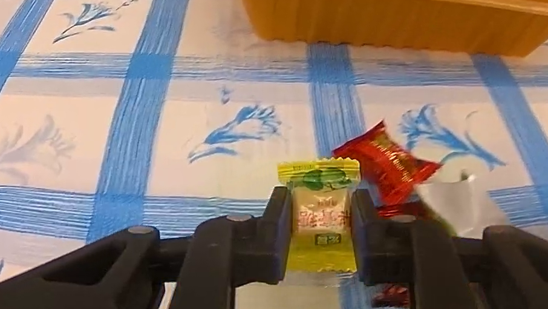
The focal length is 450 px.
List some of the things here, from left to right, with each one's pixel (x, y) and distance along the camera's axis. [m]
- red candy packet: [394, 295]; 0.179 m
- red candy packet: [395, 172]; 0.215 m
- white candy wrapper: [463, 205]; 0.193 m

